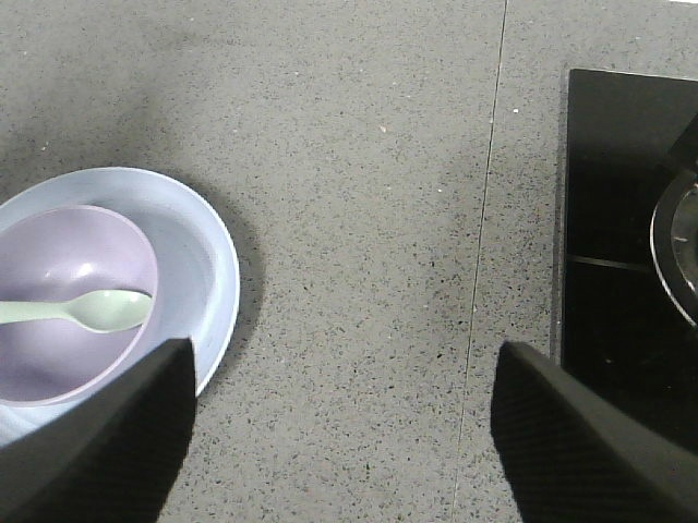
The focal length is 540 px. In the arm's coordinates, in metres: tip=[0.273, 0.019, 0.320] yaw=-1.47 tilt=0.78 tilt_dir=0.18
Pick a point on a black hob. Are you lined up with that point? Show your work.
Black hob: pixel (628, 343)
Spot straight below the gripper: (372, 445)
Offset right in the picture ≈ 0.171 m
Offset up in the picture ≈ 0.065 m
Picture right, in the arm's axes = (cos(yaw), sin(yaw)) = (cos(-1.47), sin(-1.47)) = (0.101, -0.995)
Picture up, in the arm's axes = (-sin(yaw), cos(yaw)) = (0.995, 0.101)
Move = offset right * picture right + offset up * picture up = 0.171 * (0.101, -0.995) + 0.065 * (0.995, 0.101) = (0.082, -0.164) m
New position = tip + move = (0.273, 0.019) + (0.082, -0.164) = (0.355, -0.145) m
Distance to move = sqrt(0.082^2 + (-0.164)^2) = 0.183 m
Lined up (within 0.02 m)? 0.183 >= 0.02, so no
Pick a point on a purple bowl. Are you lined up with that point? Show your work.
Purple bowl: pixel (63, 253)
Spot straight below the gripper: (372, 445)
Offset right in the picture ≈ -0.232 m
Offset up in the picture ≈ 0.136 m
Picture right, in the arm's axes = (cos(yaw), sin(yaw)) = (cos(-1.47), sin(-1.47)) = (0.101, -0.995)
Picture up, in the arm's axes = (-sin(yaw), cos(yaw)) = (0.995, 0.101)
Move = offset right * picture right + offset up * picture up = -0.232 * (0.101, -0.995) + 0.136 * (0.995, 0.101) = (0.112, 0.245) m
New position = tip + move = (0.273, 0.019) + (0.112, 0.245) = (0.385, 0.264) m
Distance to move = sqrt(0.112^2 + 0.245^2) = 0.269 m
Lined up (within 0.02 m)? 0.269 >= 0.02, so no
